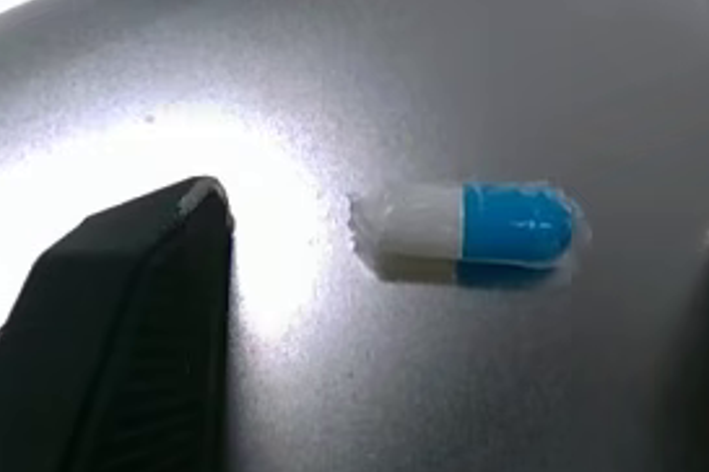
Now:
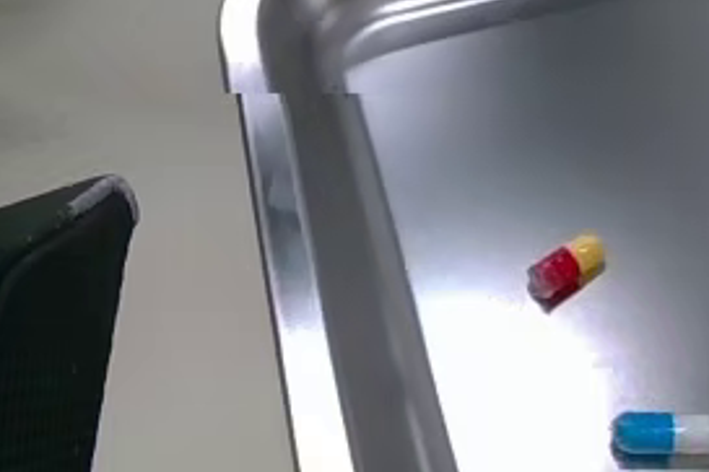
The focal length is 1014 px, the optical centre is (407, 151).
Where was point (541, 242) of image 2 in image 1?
out of view
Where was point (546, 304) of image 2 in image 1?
out of view
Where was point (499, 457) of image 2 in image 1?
out of view
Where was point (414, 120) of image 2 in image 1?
out of view
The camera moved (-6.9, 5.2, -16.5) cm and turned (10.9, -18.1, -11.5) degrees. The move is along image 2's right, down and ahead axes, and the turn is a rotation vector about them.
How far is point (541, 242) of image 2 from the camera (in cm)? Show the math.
Match in image 1: out of view, so can't triangulate
Estimated depth ≈ 23.7 cm
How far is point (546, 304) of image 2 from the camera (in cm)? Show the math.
Match in image 1: out of view, so can't triangulate
Estimated depth ≈ 22.6 cm
